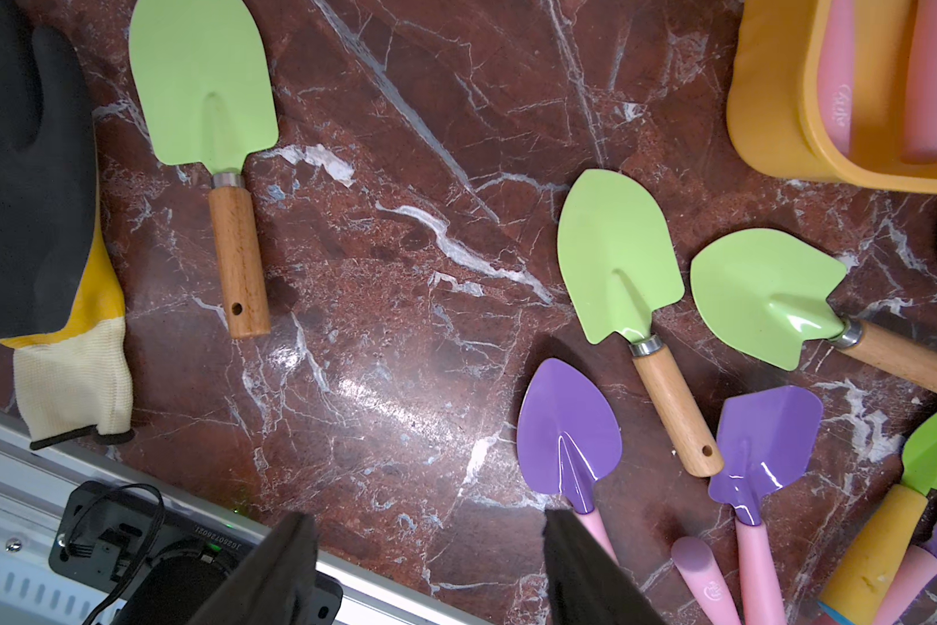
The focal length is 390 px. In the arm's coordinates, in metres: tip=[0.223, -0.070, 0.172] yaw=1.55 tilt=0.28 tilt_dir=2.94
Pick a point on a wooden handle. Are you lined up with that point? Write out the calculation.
Wooden handle: at (229, 201)
Where the gripper would land: (415, 342)
Error right in the picture ≈ -0.103 m
Error up in the picture ≈ 0.085 m
Picture right, in the arm's axes = (cos(yaw), sin(yaw)) = (cos(1.55), sin(1.55)) = (0.021, 1.000)
Picture up, in the arm's axes = (-sin(yaw), cos(yaw)) = (-1.000, 0.021)
Move = error right × picture right + error up × picture up = -0.103 × (0.021, 1.000) + 0.085 × (-1.000, 0.021) = (-0.087, -0.101) m
Goal = tip + move = (0.223, -0.070) + (-0.087, -0.101) = (0.136, -0.171) m
Distance to move = √((-0.087)² + (-0.101)²) = 0.133 m
Lined up (within 0.02 m)? 0.133 ≥ 0.02, so no
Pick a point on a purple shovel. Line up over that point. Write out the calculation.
Purple shovel: at (569, 433)
Where the gripper would land: (415, 342)
Error right in the picture ≈ 0.104 m
Error up in the picture ≈ -0.059 m
Picture right, in the arm's axes = (cos(yaw), sin(yaw)) = (cos(1.55), sin(1.55)) = (0.021, 1.000)
Picture up, in the arm's axes = (-sin(yaw), cos(yaw)) = (-1.000, 0.021)
Move = error right × picture right + error up × picture up = 0.104 × (0.021, 1.000) + (-0.059) × (-1.000, 0.021) = (0.061, 0.103) m
Goal = tip + move = (0.223, -0.070) + (0.061, 0.103) = (0.284, 0.033) m
Distance to move = √(0.061² + 0.103²) = 0.120 m
Lined up to begin with (within 0.02 m)? 0.120 ≥ 0.02, so no
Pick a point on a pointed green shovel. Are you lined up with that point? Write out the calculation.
Pointed green shovel: at (194, 43)
Where the gripper would land: (415, 342)
Error right in the picture ≈ -0.119 m
Error up in the picture ≈ 0.166 m
Picture right, in the arm's axes = (cos(yaw), sin(yaw)) = (cos(1.55), sin(1.55)) = (0.021, 1.000)
Picture up, in the arm's axes = (-sin(yaw), cos(yaw)) = (-1.000, 0.021)
Move = error right × picture right + error up × picture up = -0.119 × (0.021, 1.000) + 0.166 × (-1.000, 0.021) = (-0.168, -0.116) m
Goal = tip + move = (0.223, -0.070) + (-0.168, -0.116) = (0.055, -0.186) m
Distance to move = √((-0.168)² + (-0.116)²) = 0.204 m
Lined up (within 0.02 m)? 0.204 ≥ 0.02, so no
